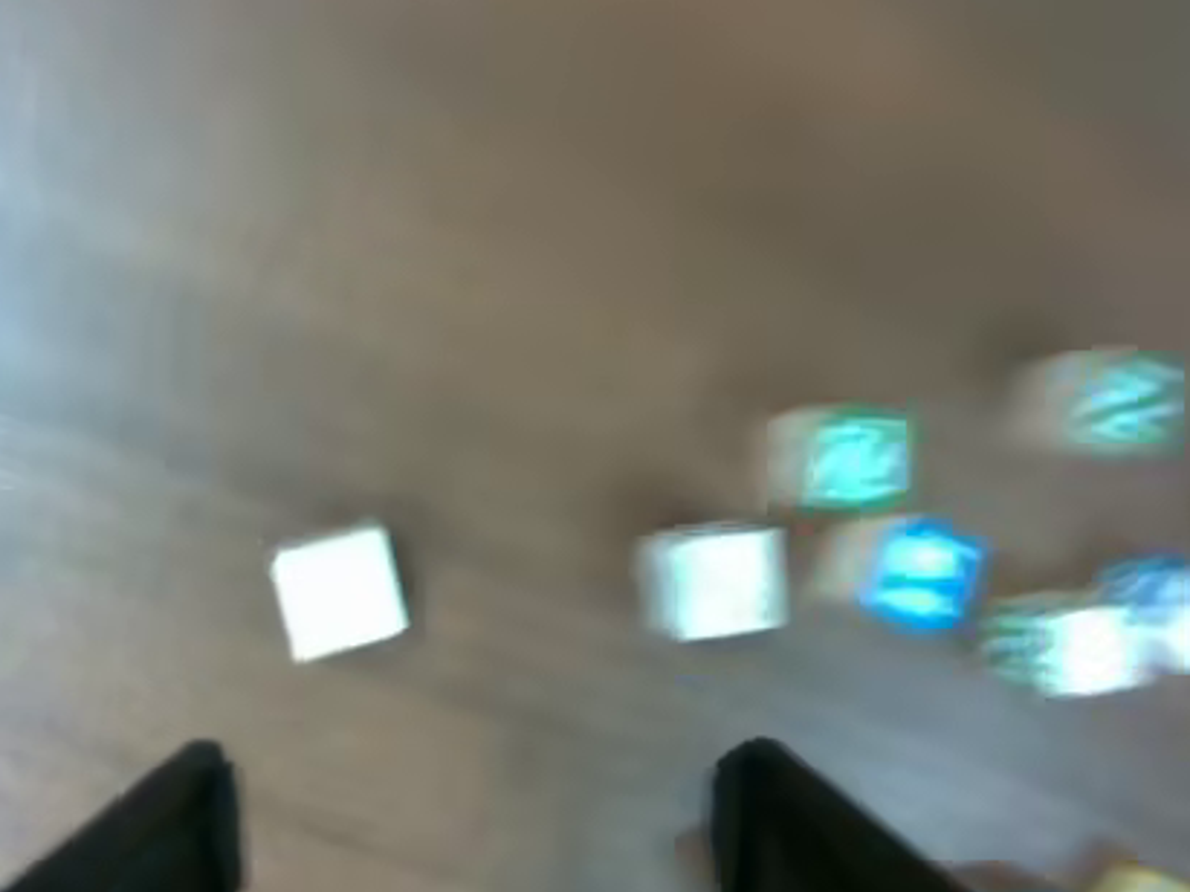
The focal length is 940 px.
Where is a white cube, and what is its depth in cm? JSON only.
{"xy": [340, 592], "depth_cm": 27.7}
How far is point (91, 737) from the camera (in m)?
0.285
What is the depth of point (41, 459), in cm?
28.3
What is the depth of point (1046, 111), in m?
0.362
